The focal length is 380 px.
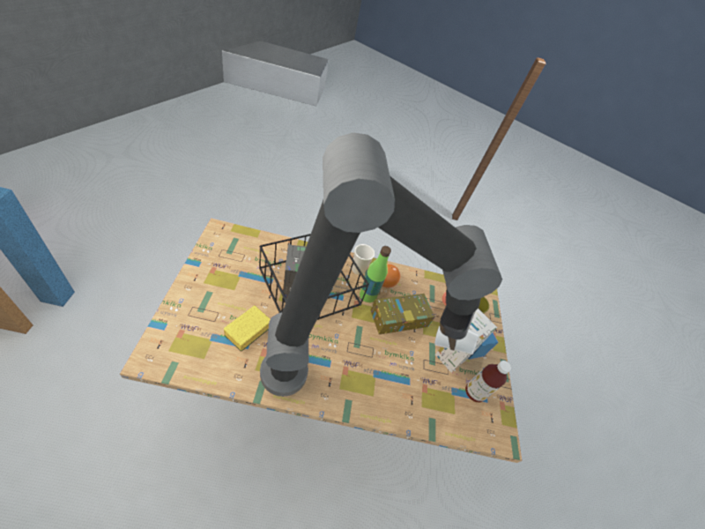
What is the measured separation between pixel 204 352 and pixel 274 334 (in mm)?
291

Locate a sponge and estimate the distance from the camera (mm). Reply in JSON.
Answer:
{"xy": [247, 328], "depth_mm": 1054}

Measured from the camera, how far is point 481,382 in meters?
1.029

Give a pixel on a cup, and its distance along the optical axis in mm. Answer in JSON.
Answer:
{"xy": [365, 254], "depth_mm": 1299}

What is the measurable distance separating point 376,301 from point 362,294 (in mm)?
73

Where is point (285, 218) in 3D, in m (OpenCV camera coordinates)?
(-0.425, -0.292, 2.378)

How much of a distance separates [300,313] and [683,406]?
7.953 ft

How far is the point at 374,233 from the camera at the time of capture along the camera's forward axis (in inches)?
96.55

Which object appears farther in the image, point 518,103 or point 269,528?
point 518,103

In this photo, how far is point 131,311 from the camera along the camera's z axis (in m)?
1.783

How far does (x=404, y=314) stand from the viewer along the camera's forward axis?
1161 millimetres

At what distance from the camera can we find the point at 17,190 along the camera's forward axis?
2.102m

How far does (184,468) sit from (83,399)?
0.504 m

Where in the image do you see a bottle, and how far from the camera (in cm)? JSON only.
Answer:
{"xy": [487, 381], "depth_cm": 100.7}

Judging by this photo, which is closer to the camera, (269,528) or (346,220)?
(346,220)

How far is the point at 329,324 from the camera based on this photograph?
1.159m

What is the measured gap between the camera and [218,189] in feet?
7.947

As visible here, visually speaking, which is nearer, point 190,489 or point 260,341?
point 260,341

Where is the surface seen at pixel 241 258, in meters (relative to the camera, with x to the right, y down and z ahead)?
(-0.371, -0.019, 1.253)

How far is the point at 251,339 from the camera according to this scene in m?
1.053
